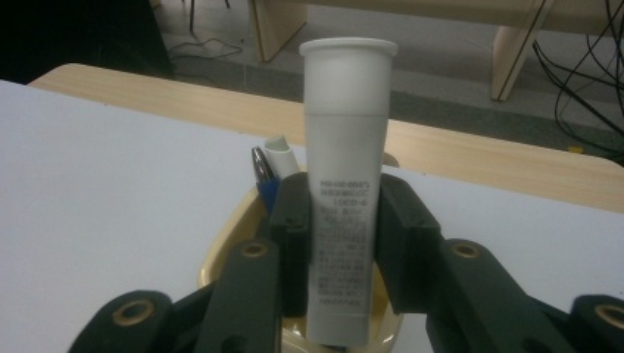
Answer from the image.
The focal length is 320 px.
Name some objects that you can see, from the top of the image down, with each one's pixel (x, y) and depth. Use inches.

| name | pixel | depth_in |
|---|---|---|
| white marker | [281, 158] | 6.0 |
| blue pen | [267, 186] | 6.0 |

